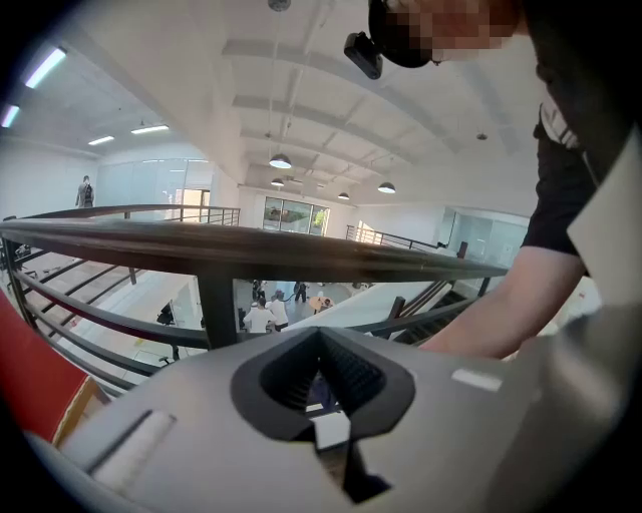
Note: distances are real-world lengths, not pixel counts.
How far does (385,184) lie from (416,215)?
5.605 ft

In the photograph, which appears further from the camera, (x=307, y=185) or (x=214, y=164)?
(x=307, y=185)

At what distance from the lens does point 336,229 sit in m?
7.705

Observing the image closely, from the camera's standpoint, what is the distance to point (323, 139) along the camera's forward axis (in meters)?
3.801

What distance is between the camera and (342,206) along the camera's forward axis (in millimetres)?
7387

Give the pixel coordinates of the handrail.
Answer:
(251, 250)

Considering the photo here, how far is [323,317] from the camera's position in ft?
6.913

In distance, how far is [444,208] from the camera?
3.499 m

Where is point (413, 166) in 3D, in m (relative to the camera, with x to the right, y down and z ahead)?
(2.892, -2.819, 3.860)

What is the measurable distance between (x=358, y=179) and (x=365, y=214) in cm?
157.3

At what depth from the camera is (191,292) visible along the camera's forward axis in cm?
224.8

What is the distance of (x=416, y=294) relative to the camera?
8.929 ft

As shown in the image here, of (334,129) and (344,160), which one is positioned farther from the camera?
(344,160)

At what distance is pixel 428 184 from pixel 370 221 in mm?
2951

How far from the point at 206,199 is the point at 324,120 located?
3.817 meters

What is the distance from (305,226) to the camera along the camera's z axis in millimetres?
7312

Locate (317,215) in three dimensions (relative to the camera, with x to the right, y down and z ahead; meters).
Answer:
(-0.106, -2.062, 7.266)
